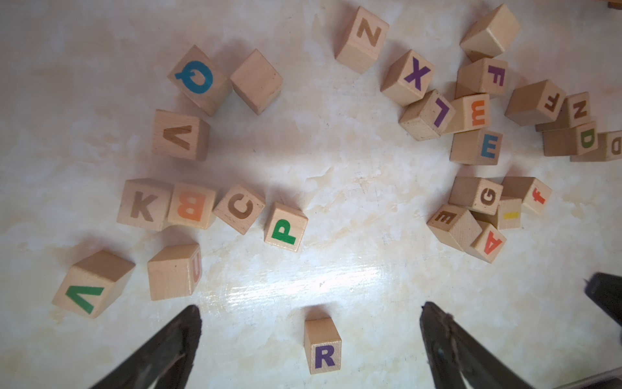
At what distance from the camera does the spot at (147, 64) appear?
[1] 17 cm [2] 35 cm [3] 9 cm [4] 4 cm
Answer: 1
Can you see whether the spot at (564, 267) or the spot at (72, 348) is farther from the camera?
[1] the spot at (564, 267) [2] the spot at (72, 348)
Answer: 1
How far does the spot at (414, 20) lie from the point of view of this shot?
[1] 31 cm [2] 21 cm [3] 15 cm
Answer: 2
